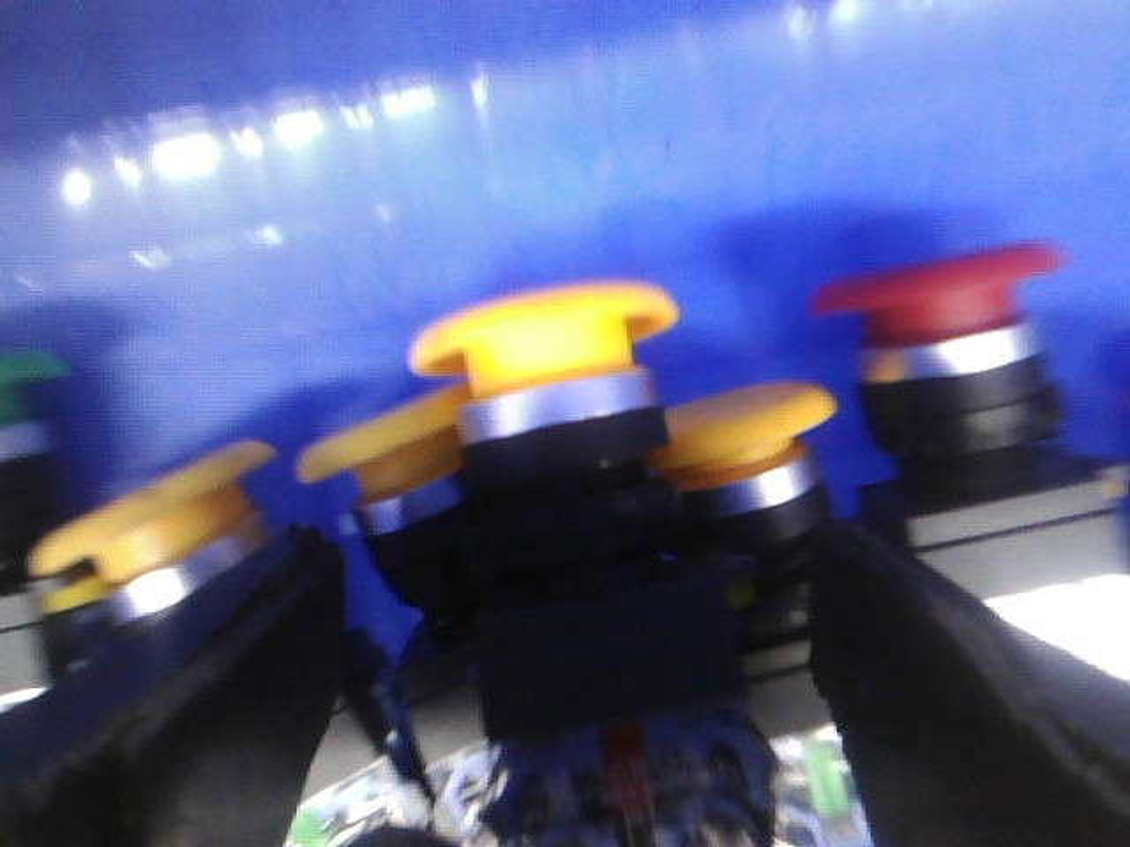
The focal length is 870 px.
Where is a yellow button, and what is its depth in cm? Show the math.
Position in the image: (574, 330)
Edges: (410, 364), (677, 311)
Size in the image = sqrt((677 - 410)^2 + (364 - 311)^2) = 272 px
Actual size: about 3.6 cm
Distance = focal length * actual size / size in the image = 870 * 3.6 / 272 = 11.5 cm
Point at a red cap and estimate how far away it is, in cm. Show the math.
Position in the image: (950, 299)
Edges: (935, 262), (950, 338)
Size in the image = sqrt((950 - 935)^2 + (338 - 262)^2) = 77 px
Actual size: about 1.2 cm
Distance = focal length * actual size / size in the image = 870 * 1.2 / 77 = 13.6 cm
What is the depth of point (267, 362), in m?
0.154
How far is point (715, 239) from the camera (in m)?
0.155
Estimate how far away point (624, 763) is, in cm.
10.0
